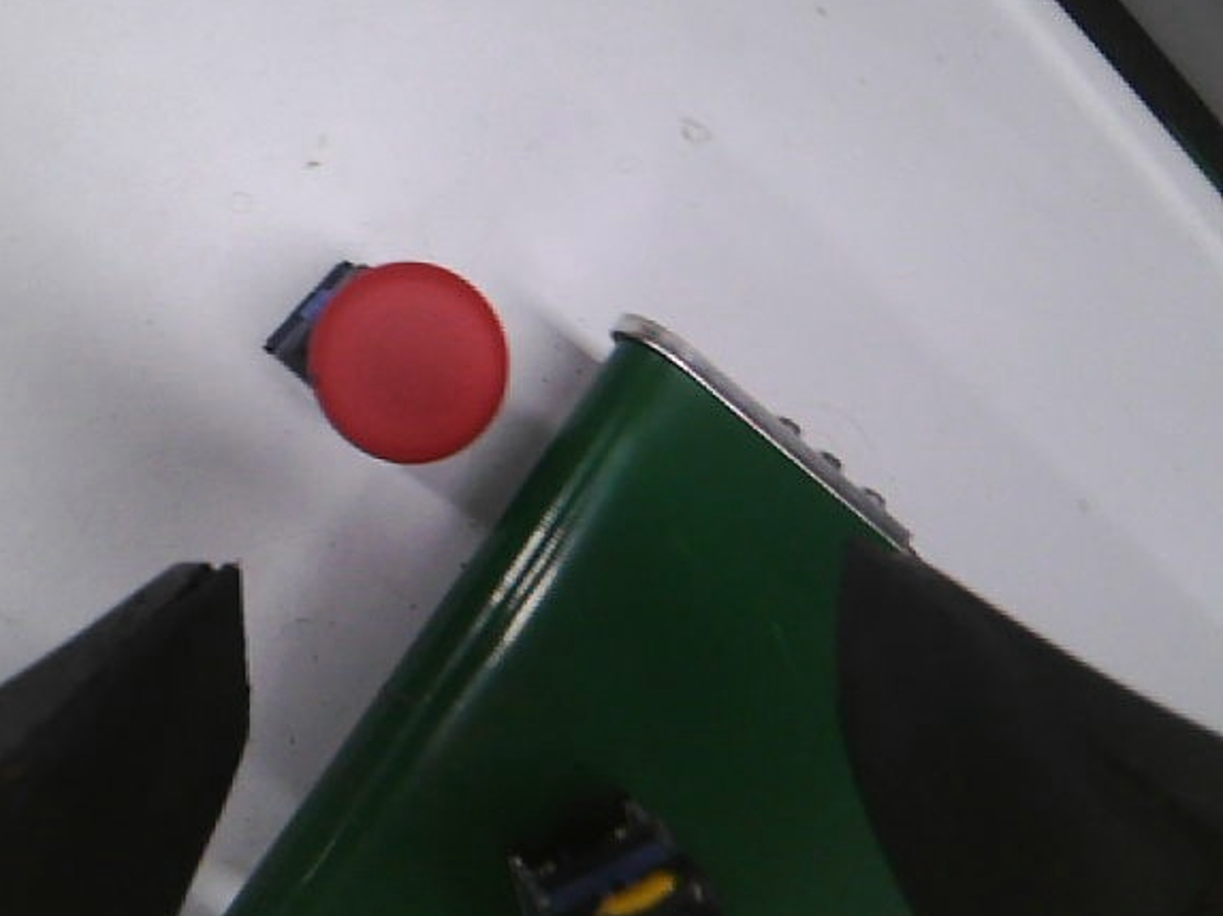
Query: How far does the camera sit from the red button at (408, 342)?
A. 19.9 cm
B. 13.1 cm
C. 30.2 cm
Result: A.
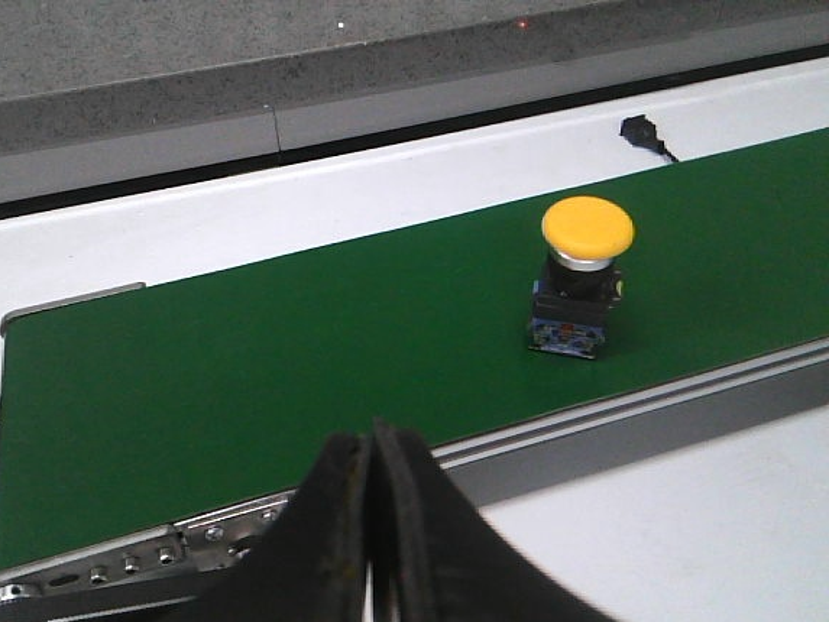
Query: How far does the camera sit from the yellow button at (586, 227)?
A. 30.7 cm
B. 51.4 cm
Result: A.
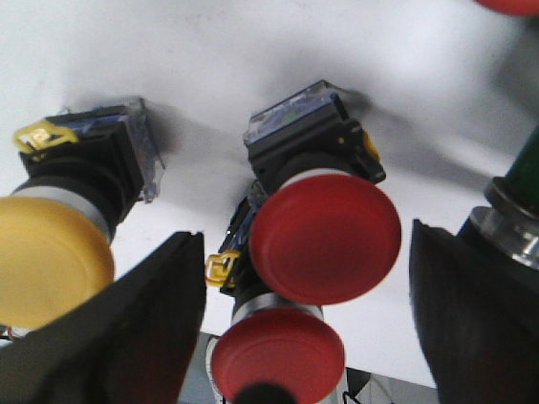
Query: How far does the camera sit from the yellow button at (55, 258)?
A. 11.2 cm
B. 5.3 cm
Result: A.
